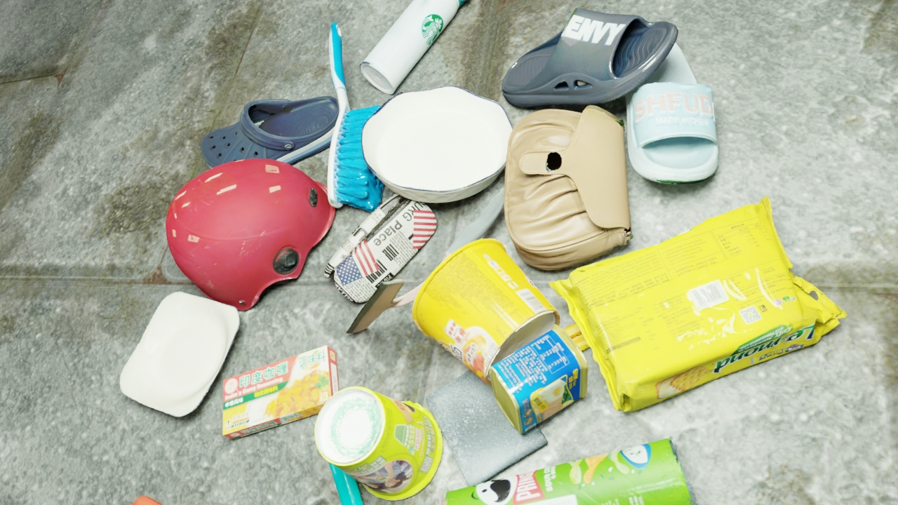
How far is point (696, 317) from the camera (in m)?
0.624
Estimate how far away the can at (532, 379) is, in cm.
66.0
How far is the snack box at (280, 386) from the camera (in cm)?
81.9
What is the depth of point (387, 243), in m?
0.825
